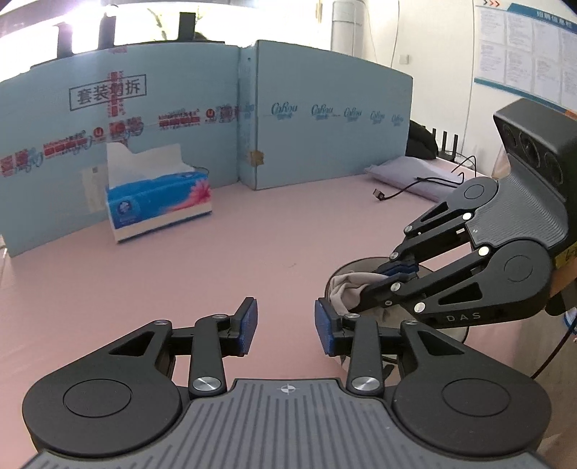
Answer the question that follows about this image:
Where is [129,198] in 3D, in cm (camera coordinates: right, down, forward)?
(-20.7, -5.7, 30.6)

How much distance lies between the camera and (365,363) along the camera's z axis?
0.228ft

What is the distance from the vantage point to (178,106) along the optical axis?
1.275 feet

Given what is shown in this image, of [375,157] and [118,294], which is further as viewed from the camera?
[375,157]

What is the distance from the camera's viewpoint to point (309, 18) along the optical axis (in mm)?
2258

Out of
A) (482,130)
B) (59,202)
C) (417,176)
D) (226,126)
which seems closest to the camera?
(59,202)

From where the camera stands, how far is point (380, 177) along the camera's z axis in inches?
22.59

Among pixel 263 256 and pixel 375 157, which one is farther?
pixel 375 157

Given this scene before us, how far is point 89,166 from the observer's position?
0.33m

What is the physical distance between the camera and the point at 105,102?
302 millimetres

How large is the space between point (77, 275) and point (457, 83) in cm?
236.9

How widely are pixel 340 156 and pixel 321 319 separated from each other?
512mm

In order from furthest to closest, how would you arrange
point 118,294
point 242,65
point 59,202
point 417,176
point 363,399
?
1. point 417,176
2. point 242,65
3. point 59,202
4. point 118,294
5. point 363,399

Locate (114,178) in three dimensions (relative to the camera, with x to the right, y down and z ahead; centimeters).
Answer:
(-24.9, -9.2, 32.2)

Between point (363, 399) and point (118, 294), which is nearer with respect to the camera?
point (363, 399)

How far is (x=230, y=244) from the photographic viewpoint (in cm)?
33.8

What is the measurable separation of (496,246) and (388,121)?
586 millimetres

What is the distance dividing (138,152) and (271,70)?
0.26 m

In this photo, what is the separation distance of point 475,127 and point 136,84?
6.988 ft

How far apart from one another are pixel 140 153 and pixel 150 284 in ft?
0.79

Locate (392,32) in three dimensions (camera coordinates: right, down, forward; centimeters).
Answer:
(91.0, -182.5, 167.8)

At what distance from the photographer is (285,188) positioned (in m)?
0.52

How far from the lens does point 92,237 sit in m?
0.33
